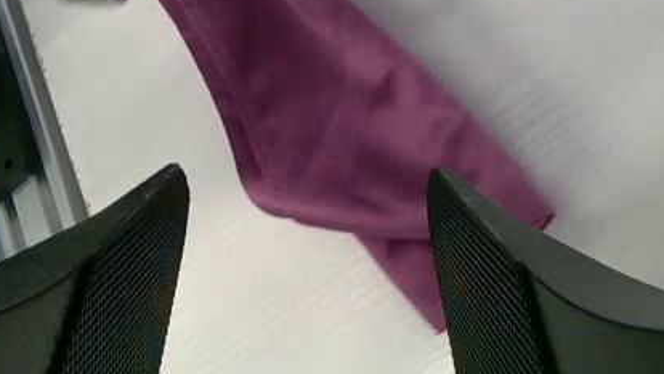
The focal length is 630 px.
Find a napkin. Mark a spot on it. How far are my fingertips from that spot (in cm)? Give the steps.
Where the fingertips would meet: at (302, 178), depth ≈ 14.9 cm
Napkin: at (329, 105), depth ≈ 27.5 cm
Forward = object depth − fingertip depth = 27.5 − 14.9 = 12.6 cm
Right of the fingertips ≈ 0.9 cm
Down from the fingertips ≈ -1.7 cm
Straight-line distance = √(forward² + right² + down²) = √(12.6² + 0.9² + (-1.7)²) = 12.7 cm
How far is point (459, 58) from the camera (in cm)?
26.0
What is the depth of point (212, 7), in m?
0.308
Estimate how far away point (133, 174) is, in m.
0.333
